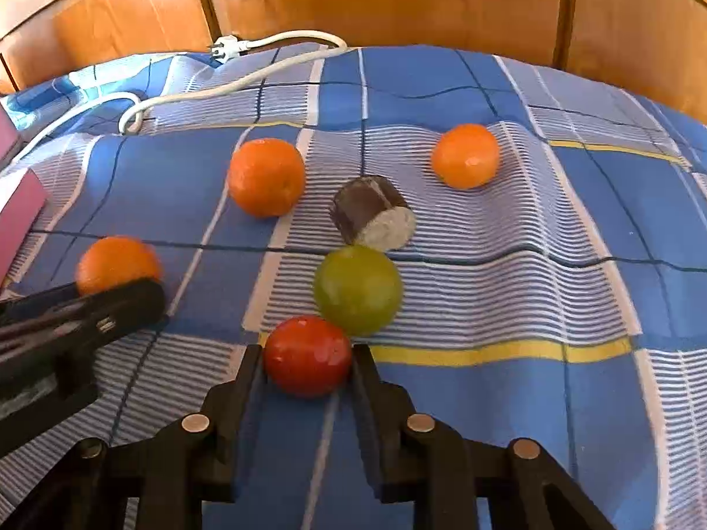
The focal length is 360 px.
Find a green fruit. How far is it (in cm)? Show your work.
Location: (358, 285)
Edges: (320, 263), (395, 313)
Apparent span = √((395 - 320)² + (313 - 263)²) = 90 px
Real span ≈ 3.2 cm
Depth = focal length · real span / apparent span = 360 · 3.2 / 90 = 12.8 cm
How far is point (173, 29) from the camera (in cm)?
33.4
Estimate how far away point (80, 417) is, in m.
0.120
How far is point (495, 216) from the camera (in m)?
0.158
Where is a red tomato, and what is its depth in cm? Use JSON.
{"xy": [306, 356], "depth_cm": 10.6}
